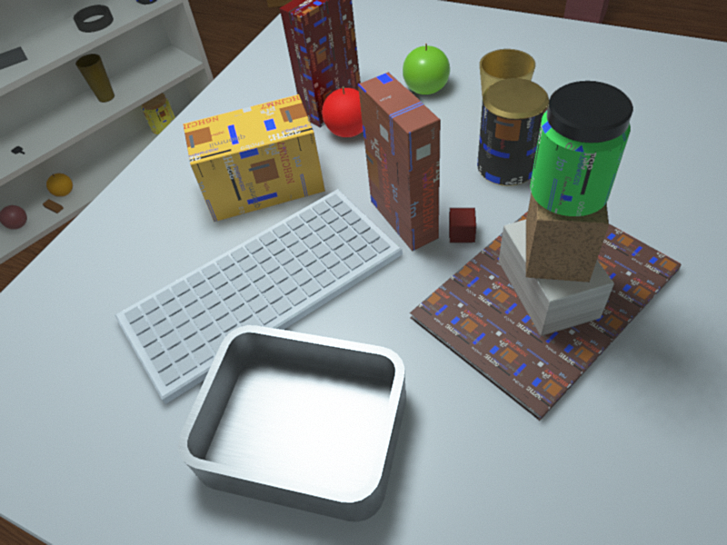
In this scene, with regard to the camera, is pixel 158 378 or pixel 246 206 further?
pixel 246 206

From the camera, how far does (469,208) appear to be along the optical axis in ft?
2.257

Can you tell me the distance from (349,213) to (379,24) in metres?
0.456

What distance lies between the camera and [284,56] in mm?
974

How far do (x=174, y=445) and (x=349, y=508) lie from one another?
0.192m

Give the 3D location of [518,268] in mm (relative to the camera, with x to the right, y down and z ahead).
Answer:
(157, -4, 606)

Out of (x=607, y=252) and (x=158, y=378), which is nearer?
(x=158, y=378)

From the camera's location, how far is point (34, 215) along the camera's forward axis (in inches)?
66.21

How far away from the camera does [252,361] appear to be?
61.8 centimetres

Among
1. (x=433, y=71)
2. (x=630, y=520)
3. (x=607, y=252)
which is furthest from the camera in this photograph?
(x=433, y=71)

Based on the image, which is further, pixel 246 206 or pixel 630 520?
pixel 246 206

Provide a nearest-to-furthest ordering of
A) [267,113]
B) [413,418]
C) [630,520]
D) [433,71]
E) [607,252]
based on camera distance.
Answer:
[630,520]
[413,418]
[607,252]
[267,113]
[433,71]

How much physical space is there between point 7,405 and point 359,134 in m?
0.534

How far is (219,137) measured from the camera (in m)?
0.703

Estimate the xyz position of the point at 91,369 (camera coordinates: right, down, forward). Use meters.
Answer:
(-0.288, 0.102, 0.633)

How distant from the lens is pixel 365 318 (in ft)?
2.107

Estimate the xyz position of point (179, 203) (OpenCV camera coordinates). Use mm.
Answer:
(-240, -89, 779)

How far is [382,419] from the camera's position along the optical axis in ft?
1.856

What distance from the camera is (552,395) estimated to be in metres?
0.558

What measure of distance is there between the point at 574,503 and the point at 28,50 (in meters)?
1.578

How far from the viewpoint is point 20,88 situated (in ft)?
5.130

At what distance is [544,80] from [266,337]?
0.577m

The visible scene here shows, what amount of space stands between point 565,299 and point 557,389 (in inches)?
3.35
